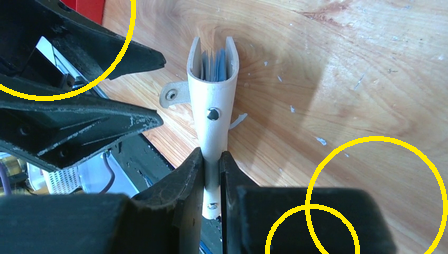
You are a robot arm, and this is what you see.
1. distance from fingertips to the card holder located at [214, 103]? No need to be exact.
52 mm
